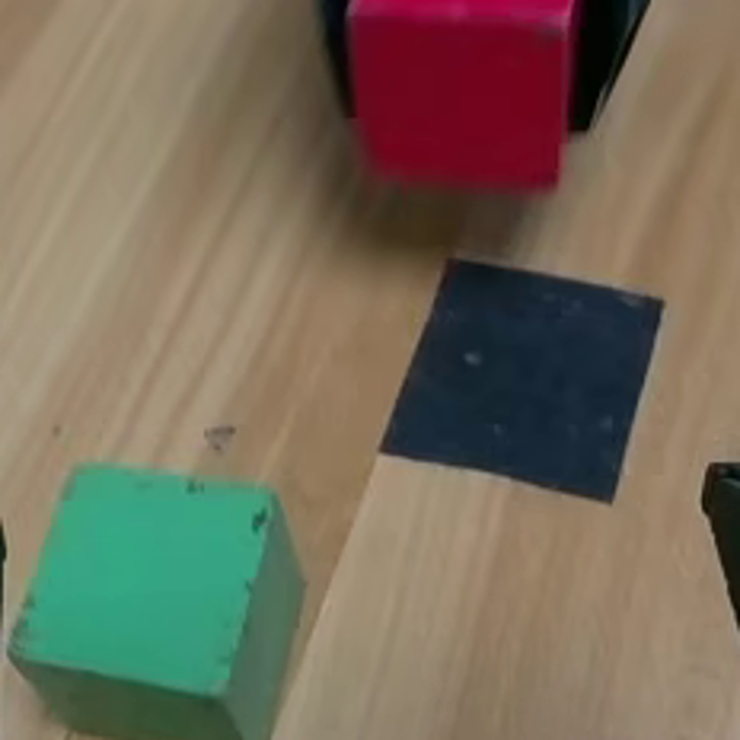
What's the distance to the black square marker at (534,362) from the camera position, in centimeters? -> 26.6 centimeters
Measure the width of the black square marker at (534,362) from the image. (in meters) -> 0.047 meters
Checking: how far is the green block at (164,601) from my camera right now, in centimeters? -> 21.1 centimeters
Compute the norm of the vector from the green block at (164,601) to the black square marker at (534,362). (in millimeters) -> 104 millimeters
